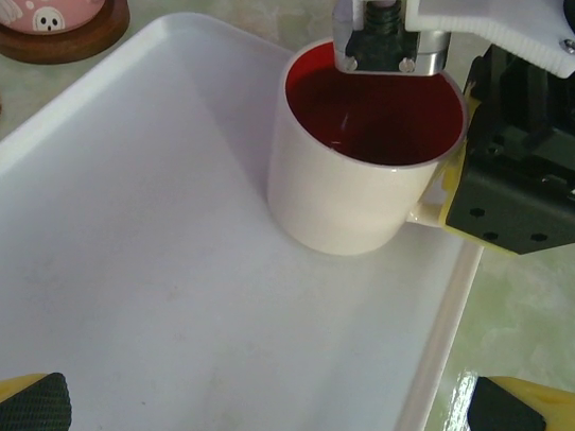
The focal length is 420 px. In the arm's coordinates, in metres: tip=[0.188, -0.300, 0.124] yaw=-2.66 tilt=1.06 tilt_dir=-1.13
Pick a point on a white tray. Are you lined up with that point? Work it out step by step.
White tray: at (136, 303)
Going straight down, the gripper lands at: (250, 429)
Gap right in the picture ~ -0.061 m
Gap up in the picture ~ 0.058 m
Picture right, in the arm's axes = (cos(yaw), sin(yaw)) = (cos(-2.66), sin(-2.66)) = (-0.886, -0.463)
Picture up, in the arm's axes = (-sin(yaw), cos(yaw)) = (0.463, -0.886)
Move = gap right * picture right + gap up * picture up = -0.061 * (-0.886, -0.463) + 0.058 * (0.463, -0.886) = (0.081, -0.023) m
New position = tip + move = (0.188, -0.300) + (0.081, -0.023) = (0.269, -0.323) m
Distance to move = sqrt(0.081**2 + (-0.023)**2) = 0.084 m
Lined up (within 0.02 m)? 0.084 >= 0.02, so no
